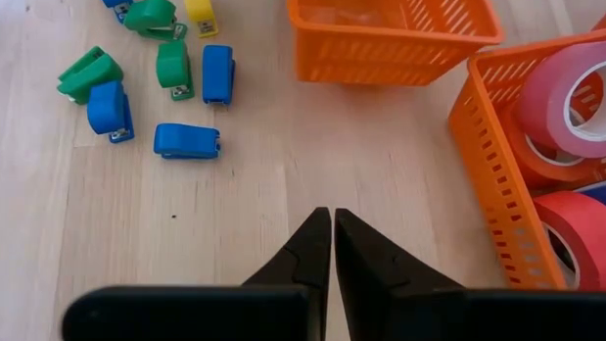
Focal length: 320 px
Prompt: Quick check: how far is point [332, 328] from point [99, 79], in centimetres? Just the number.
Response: 21.9

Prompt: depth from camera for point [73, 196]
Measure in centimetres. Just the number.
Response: 20.4

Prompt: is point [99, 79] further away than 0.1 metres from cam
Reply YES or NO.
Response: YES

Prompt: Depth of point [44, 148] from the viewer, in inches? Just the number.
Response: 8.3

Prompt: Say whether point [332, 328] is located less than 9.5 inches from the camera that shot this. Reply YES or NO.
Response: YES

